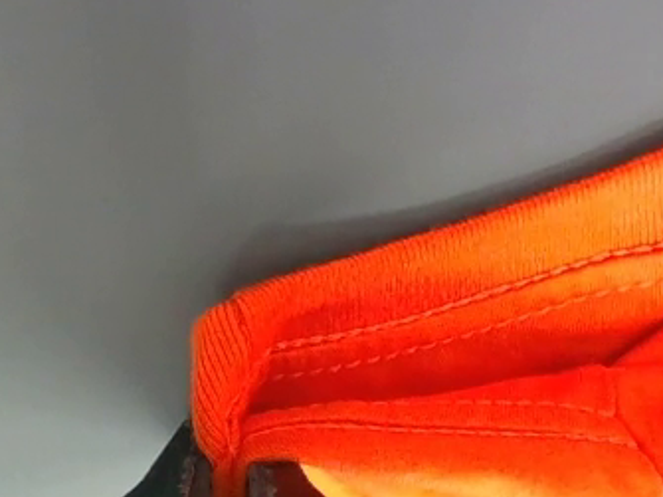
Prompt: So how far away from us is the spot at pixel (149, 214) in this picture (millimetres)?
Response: Roughly 117 millimetres from the viewpoint.

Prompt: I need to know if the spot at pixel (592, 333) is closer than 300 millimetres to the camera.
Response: Yes

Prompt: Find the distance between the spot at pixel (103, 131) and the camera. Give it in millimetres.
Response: Maybe 108 millimetres.

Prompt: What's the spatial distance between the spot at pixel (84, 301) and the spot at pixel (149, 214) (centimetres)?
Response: Looks like 1.9 centimetres.

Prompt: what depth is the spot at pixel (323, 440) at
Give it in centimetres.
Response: Roughly 13.3 centimetres.

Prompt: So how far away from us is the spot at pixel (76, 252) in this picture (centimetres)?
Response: That's 11.7 centimetres.

